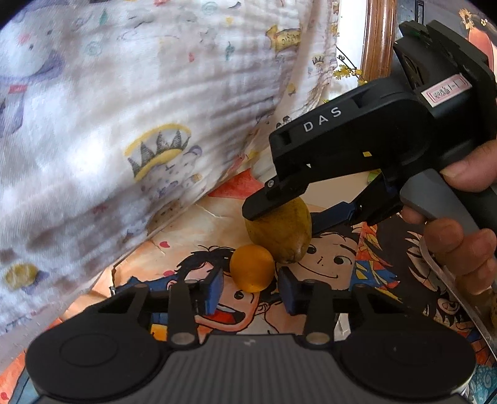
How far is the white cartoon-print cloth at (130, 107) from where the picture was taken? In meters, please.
about 0.068 m
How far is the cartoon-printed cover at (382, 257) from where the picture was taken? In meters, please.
about 0.200 m
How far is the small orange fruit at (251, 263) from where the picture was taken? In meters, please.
about 0.152 m
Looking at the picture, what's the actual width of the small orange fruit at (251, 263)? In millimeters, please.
about 31 mm
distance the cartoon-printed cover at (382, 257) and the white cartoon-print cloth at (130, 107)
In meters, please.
about 0.233 m
